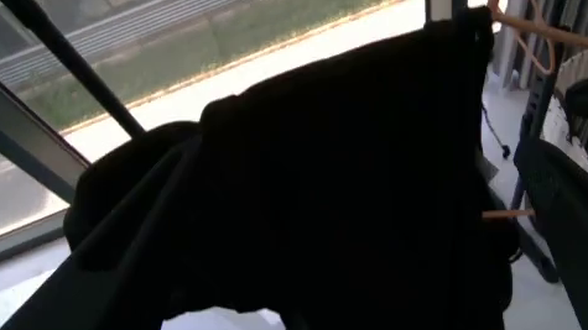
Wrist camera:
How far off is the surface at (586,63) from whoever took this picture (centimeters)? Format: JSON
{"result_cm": 104.0}
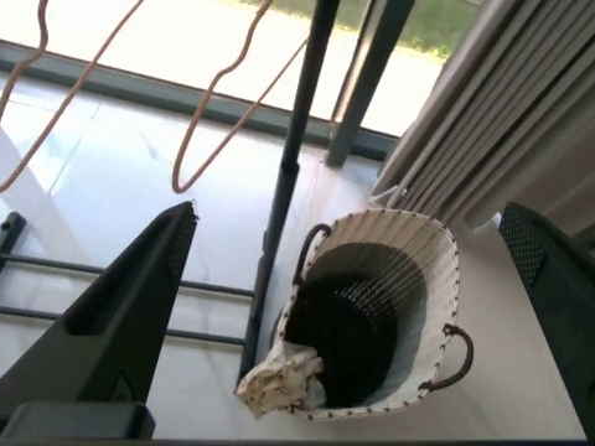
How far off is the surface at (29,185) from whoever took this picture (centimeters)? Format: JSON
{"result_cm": 126.0}
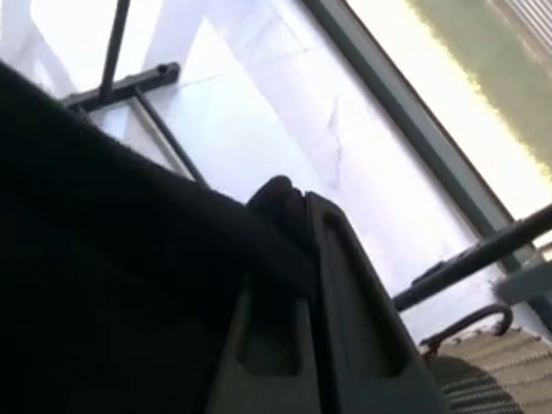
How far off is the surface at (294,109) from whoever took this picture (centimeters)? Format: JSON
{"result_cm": 144.6}
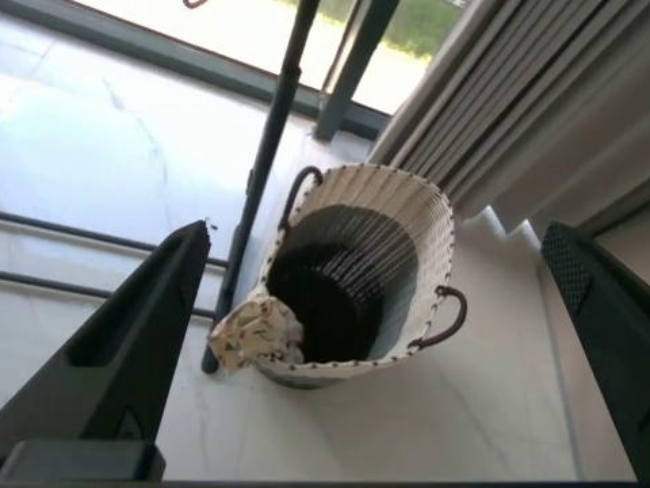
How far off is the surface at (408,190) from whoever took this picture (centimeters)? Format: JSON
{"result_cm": 98.0}
